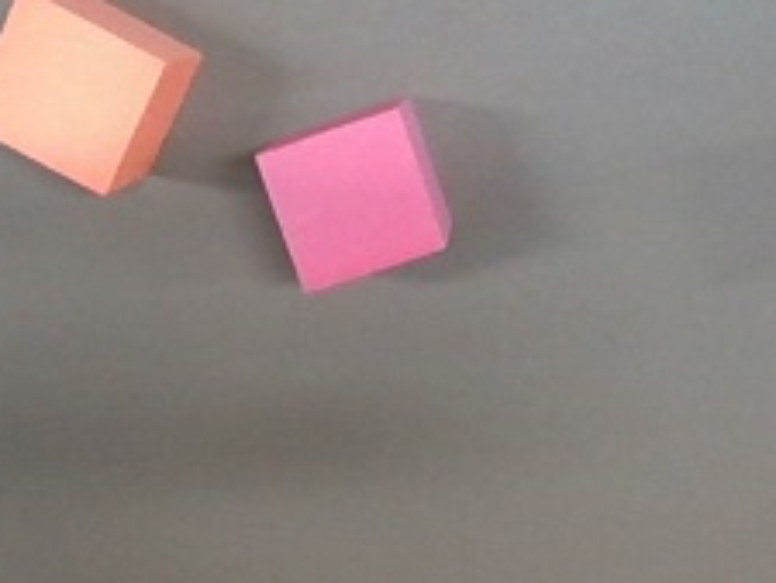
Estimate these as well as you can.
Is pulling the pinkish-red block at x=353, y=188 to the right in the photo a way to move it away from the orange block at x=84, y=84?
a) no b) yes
b) yes

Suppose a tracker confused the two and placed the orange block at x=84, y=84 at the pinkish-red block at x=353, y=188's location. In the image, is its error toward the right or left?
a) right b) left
a) right

